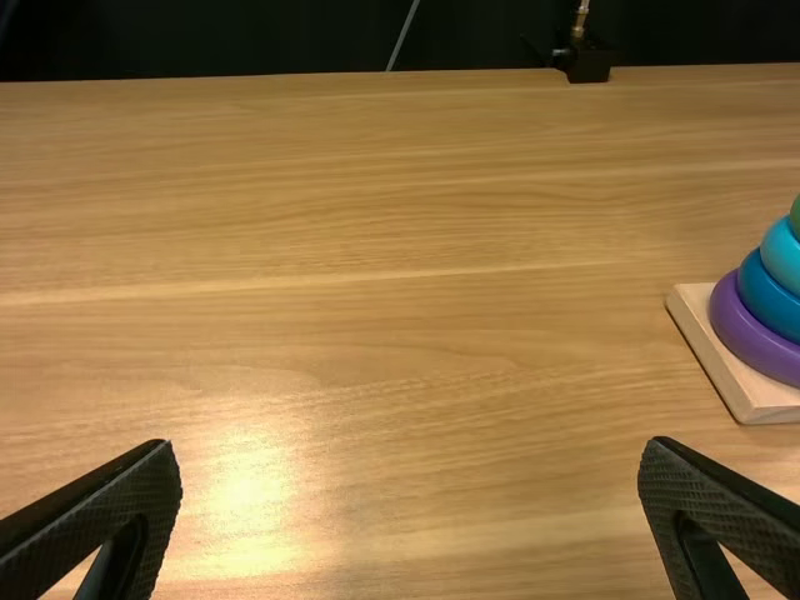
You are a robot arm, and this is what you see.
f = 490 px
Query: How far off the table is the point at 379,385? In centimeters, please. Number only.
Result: 0.0
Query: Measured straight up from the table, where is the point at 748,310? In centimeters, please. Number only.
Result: 4.2
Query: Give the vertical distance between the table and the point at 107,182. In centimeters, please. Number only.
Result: 0.0
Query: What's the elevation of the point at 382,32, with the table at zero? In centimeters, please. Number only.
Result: 3.3
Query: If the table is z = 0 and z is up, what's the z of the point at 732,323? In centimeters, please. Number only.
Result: 3.4
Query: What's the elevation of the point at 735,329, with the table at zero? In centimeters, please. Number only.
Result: 3.3
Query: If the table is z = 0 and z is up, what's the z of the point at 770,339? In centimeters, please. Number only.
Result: 4.0
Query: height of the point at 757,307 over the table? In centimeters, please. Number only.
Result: 4.8
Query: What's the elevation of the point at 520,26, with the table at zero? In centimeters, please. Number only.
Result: 3.8
